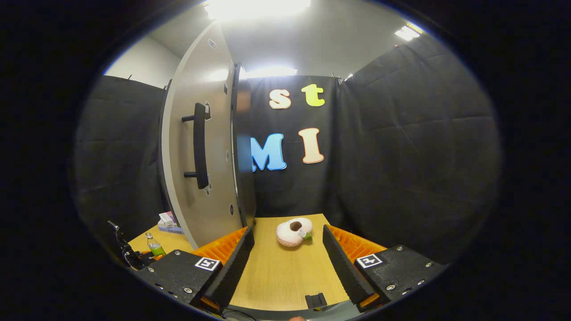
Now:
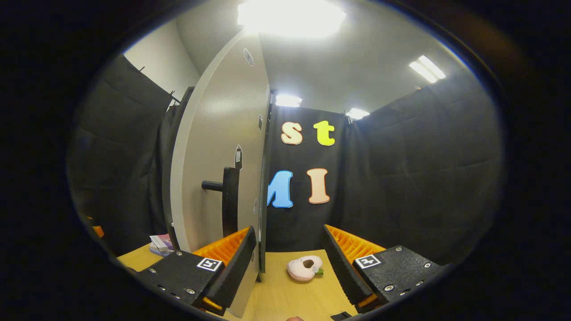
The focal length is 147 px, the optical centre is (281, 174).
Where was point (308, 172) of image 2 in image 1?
[300, 132]
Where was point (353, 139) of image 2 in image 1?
[343, 98]
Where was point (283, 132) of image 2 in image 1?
[271, 99]
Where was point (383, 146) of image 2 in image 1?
[371, 100]
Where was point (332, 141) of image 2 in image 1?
[321, 101]
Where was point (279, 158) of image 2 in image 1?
[269, 123]
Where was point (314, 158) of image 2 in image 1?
[305, 119]
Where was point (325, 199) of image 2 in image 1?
[319, 158]
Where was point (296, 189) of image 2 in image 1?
[289, 150]
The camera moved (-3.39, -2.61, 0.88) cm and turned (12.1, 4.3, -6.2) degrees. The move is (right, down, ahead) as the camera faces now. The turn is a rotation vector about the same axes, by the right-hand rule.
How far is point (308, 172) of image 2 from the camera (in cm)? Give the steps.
Match in image 1: (300, 132)
Lens distortion: too large to triangulate
Estimated depth ≈ 30.8 cm
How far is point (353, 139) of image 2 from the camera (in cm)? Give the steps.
Match in image 1: (343, 98)
Lens distortion: too large to triangulate
Estimated depth ≈ 31.5 cm
